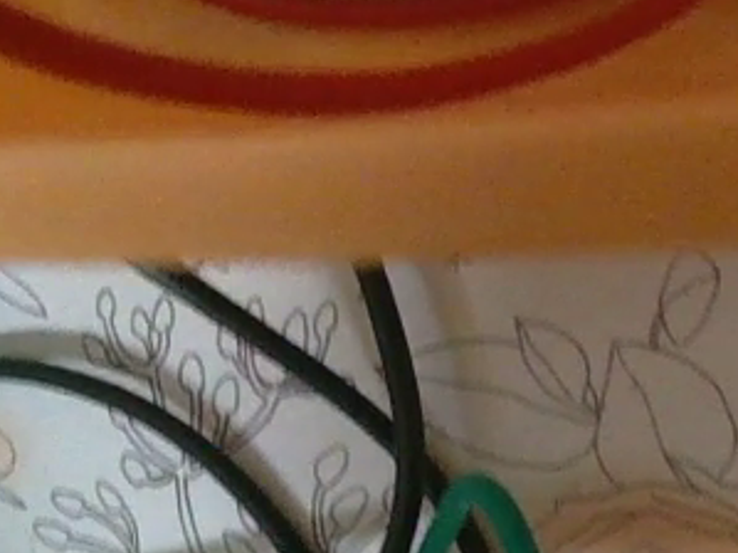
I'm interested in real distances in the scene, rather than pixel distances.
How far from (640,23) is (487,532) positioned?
5.7 cm

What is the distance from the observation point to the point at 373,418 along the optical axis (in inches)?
4.41

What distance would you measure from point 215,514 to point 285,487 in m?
0.011

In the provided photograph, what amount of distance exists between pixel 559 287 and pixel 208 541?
0.056m

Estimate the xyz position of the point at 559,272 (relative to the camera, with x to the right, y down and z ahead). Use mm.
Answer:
(21, 0, 103)

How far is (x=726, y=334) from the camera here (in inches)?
3.80

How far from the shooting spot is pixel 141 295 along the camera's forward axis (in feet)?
0.405

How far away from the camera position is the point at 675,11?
0.086m

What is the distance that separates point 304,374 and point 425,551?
0.025 m

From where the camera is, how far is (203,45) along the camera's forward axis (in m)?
0.113

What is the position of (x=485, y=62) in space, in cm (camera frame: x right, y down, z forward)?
(1.1, -1.9, 8.7)

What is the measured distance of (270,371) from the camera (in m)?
0.118

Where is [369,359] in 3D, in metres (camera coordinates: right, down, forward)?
(0.000, 0.010, 0.113)

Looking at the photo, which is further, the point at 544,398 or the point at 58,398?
the point at 58,398

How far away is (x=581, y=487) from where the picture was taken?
0.341 ft

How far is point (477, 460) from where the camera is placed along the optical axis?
0.109 m

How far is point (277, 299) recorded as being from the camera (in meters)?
0.116

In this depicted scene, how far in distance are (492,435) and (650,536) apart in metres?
0.021
